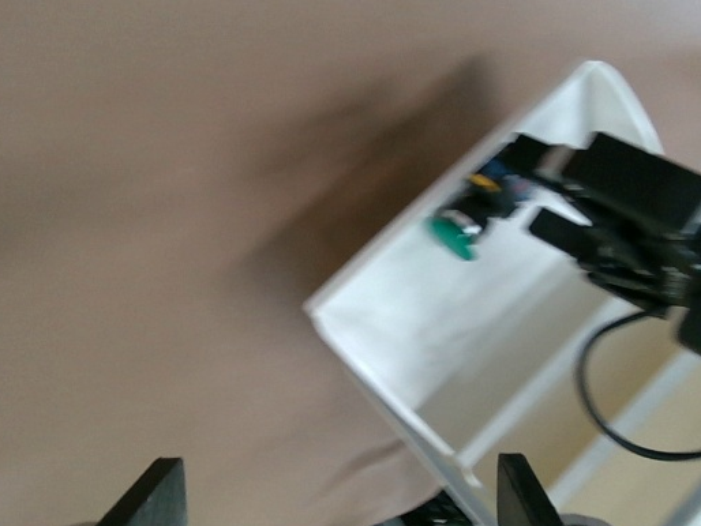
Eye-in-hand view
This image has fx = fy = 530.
From this vantage point, how far off is the surface at (x=281, y=120)? Roughly is fine. 0.34 m.
i need the depth for the surface at (x=618, y=259)
Roughly is fine. 0.31 m.
What's the distance to the surface at (x=558, y=173) from the camera position? Roughly is fine. 0.29 m.
